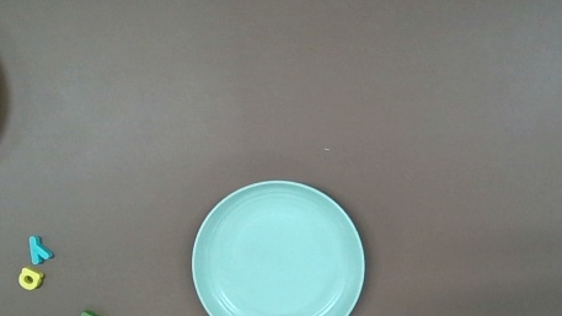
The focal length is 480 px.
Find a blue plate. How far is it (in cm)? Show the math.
Position in the image: (279, 261)
Opposite edges: (192, 264), (364, 264)
Size in pixels = 364 - 192 = 172 px
True size ≈ 19.9 cm
Distance from the camera = focal length * true size / size in pixels = 480 * 19.9 / 172 = 55.5 cm
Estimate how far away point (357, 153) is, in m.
0.551
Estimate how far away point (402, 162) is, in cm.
55.0
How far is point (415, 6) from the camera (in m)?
0.526
